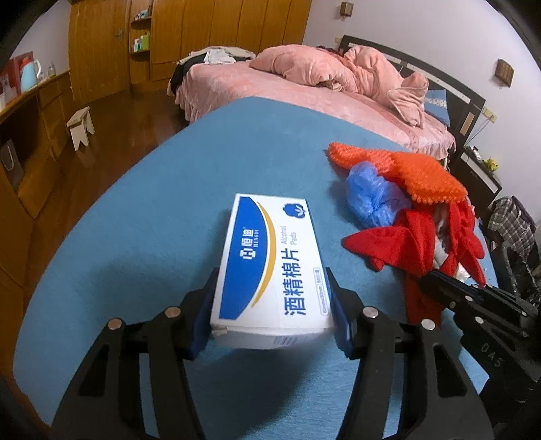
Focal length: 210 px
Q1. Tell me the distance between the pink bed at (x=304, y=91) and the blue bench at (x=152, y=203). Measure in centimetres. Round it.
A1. Roughly 78 centimetres

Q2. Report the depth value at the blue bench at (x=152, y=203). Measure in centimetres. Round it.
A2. Roughly 18 centimetres

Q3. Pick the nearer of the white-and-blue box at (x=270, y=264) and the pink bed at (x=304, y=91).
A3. The white-and-blue box

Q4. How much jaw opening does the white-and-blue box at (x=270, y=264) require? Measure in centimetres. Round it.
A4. Roughly 5 centimetres

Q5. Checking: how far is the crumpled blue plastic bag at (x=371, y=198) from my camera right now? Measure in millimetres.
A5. Roughly 183 millimetres

